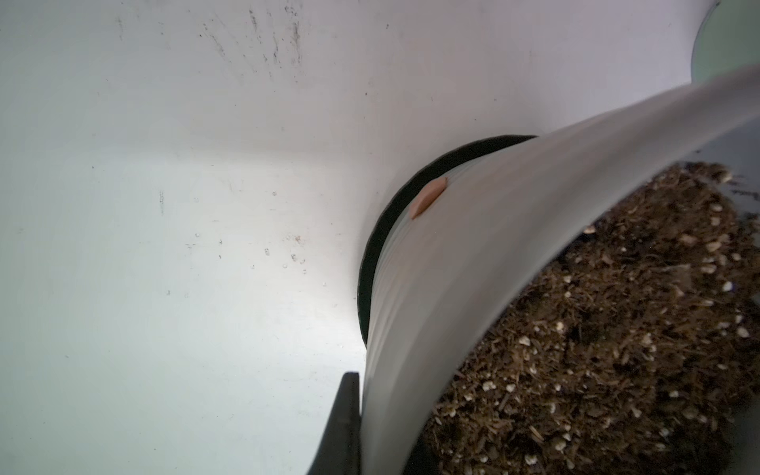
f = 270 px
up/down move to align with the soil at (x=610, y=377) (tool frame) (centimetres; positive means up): -2.6
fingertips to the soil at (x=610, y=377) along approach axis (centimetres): 2.2
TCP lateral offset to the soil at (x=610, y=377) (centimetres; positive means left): -11.2
